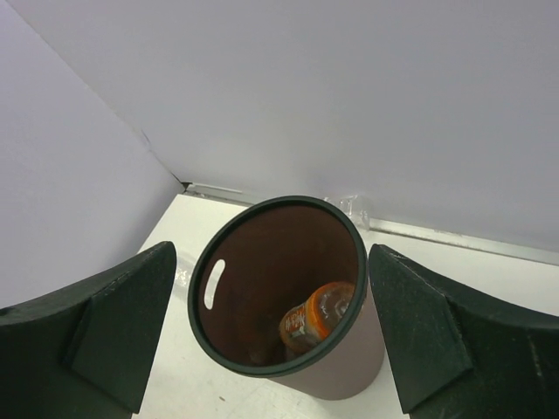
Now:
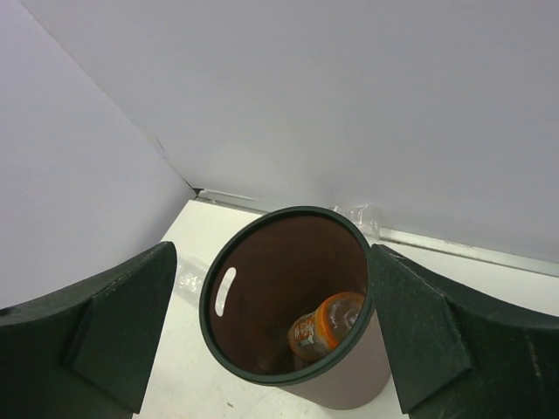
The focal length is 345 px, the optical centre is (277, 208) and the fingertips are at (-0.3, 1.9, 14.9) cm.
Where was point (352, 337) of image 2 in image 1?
[343, 327]
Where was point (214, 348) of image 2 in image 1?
[203, 341]
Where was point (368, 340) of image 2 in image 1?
[359, 327]
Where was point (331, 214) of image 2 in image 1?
[322, 204]
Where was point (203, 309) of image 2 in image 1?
[191, 302]
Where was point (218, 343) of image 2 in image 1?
[208, 336]
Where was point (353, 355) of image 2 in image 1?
[344, 344]
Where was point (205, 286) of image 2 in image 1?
[194, 279]
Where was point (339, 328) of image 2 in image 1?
[330, 318]
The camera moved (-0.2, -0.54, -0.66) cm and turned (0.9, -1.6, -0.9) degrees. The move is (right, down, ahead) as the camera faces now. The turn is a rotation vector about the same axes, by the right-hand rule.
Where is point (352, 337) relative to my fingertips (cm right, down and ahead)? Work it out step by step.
Match in image 1: (343, 327)
Lens distortion: small
With the camera's turn undone = (343, 327) rotated by (-0.9, 1.6, 0.9) degrees = (351, 335)
Shift in y = 335 − 337 = -2 px, too small to triangulate
Depth ≈ 29.5 cm
Right of the camera ≈ 6.4 cm
Down from the camera ≈ 11.2 cm
From the fingertips = (right, down, depth) − fingertips = (6.4, 11.2, 29.5) − (-0.3, 1.9, 14.9) = (6.7, 9.3, 14.6) cm
If I closed now, would that point be between the fingertips? no
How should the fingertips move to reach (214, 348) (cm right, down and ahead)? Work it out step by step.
Match in image 1: (203, 341)
Lens distortion: small
With the camera's turn undone = (203, 341) rotated by (-0.9, 1.6, 0.9) degrees = (210, 345)
Shift in x = 210 − 214 = -4 px, too small to triangulate
Depth ≈ 34.1 cm
Right of the camera ≈ -6.3 cm
Down from the camera ≈ 14.0 cm
From the fingertips = (right, down, depth) − fingertips = (-6.3, 14.0, 34.1) − (-0.3, 1.9, 14.9) = (-6.0, 12.1, 19.2) cm
If I closed now, would that point be between the fingertips? no
